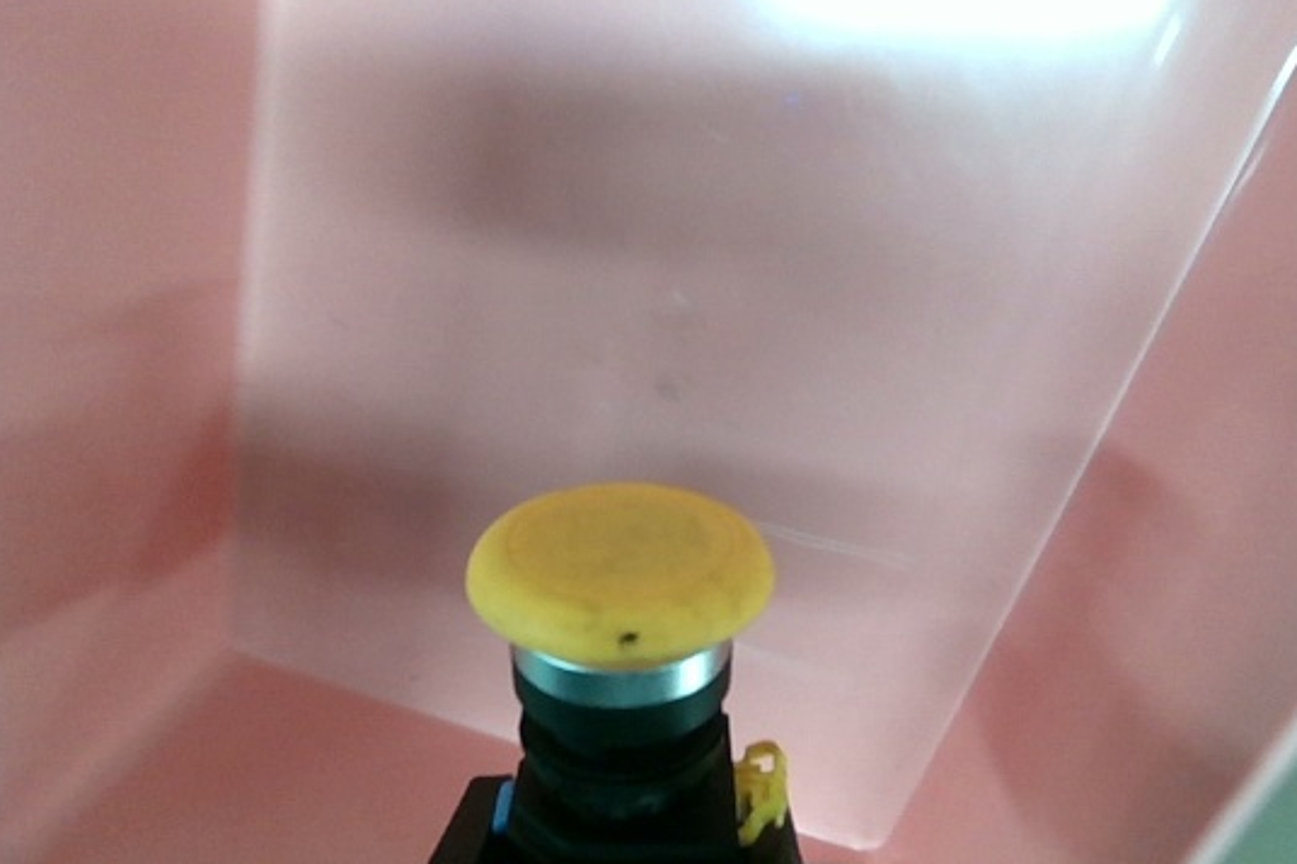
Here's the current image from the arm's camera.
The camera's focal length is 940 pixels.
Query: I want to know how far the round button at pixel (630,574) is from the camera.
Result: About 13.0 cm from the camera.
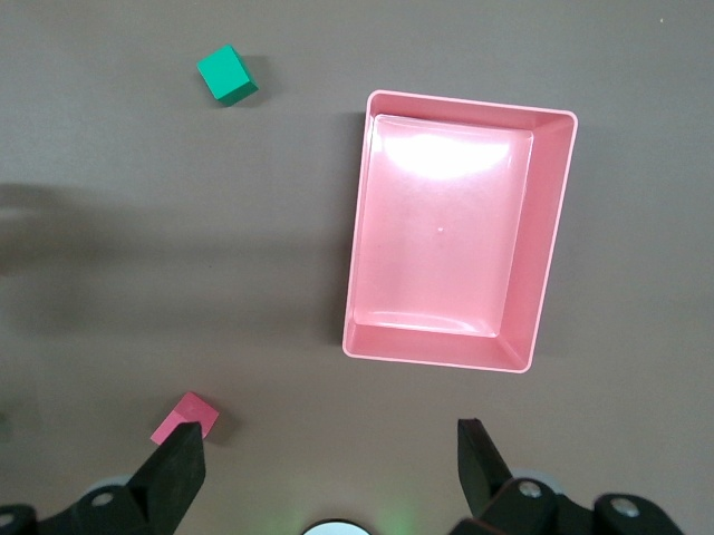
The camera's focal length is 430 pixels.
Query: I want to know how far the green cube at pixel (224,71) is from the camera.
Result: About 53.5 cm from the camera.
